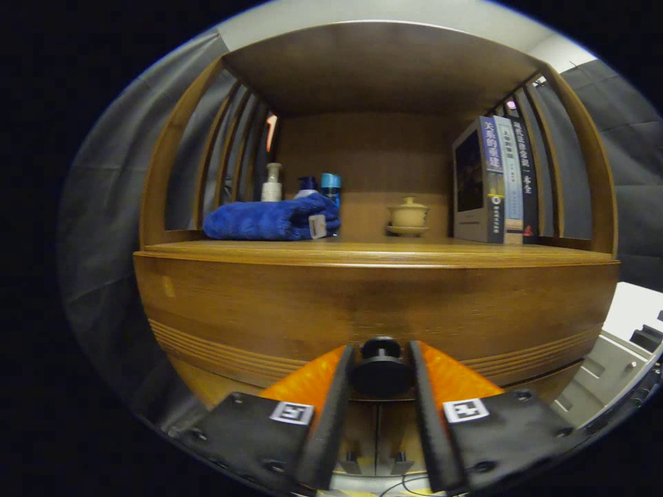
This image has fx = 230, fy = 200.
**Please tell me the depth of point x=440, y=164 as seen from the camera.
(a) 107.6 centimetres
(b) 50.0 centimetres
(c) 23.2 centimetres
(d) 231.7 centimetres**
(b)

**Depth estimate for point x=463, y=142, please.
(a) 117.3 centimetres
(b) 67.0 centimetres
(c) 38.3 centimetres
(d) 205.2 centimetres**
(c)

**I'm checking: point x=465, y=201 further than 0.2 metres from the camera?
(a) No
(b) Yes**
(b)

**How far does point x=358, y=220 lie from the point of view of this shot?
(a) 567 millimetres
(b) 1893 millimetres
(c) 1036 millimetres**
(a)

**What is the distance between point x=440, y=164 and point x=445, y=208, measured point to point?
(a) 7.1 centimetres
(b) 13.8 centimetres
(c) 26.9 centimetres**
(b)

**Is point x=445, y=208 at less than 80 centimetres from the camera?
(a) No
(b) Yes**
(b)

